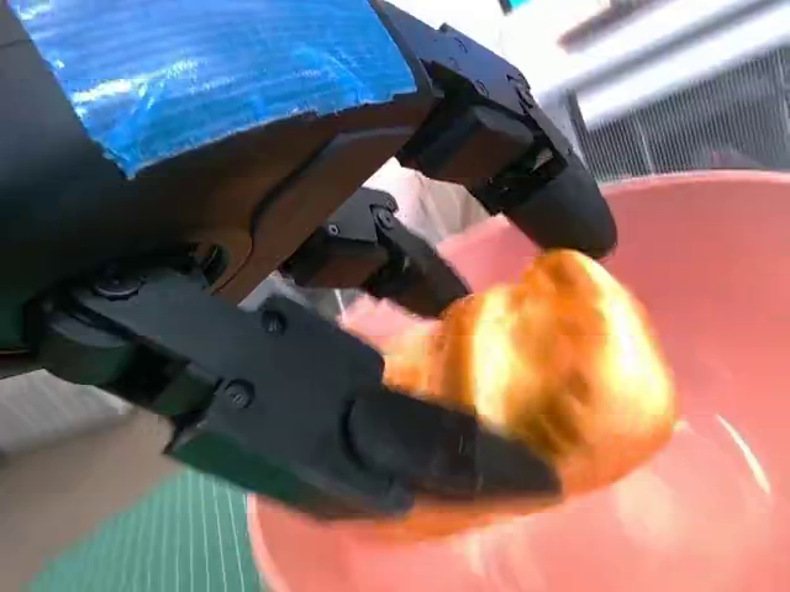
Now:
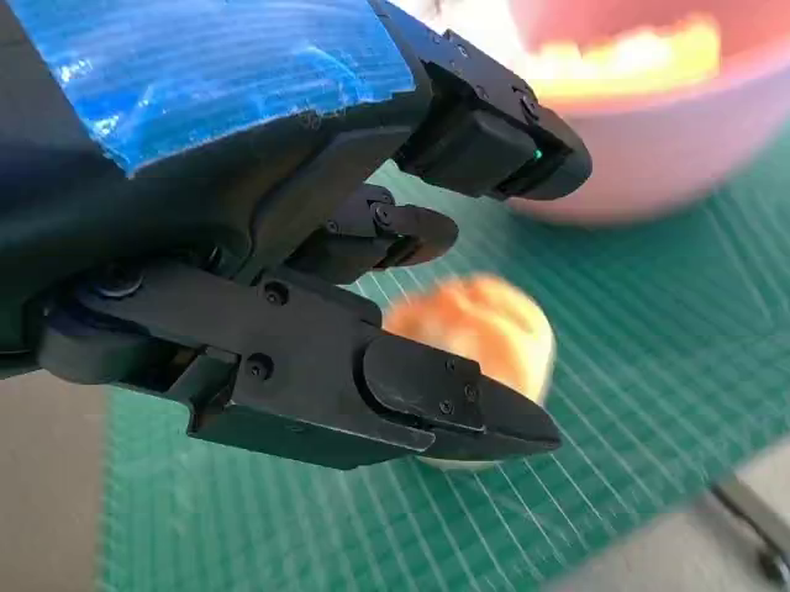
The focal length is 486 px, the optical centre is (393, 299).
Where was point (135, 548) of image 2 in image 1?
out of view
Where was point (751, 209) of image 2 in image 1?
out of view
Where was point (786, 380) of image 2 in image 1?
out of view
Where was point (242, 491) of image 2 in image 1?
out of view
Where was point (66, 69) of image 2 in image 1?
moved
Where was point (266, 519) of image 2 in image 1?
out of view
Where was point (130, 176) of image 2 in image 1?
on the gripper
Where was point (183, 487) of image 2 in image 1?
out of view
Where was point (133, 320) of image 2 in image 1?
on the gripper
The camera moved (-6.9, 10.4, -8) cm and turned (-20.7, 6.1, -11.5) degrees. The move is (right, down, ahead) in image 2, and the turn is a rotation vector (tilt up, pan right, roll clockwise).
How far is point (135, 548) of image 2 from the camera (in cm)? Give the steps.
Match in image 1: out of view, so can't triangulate
Estimated depth ≈ 20.0 cm
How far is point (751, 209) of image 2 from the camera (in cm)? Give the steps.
Match in image 1: out of view, so can't triangulate
Estimated depth ≈ 24.0 cm
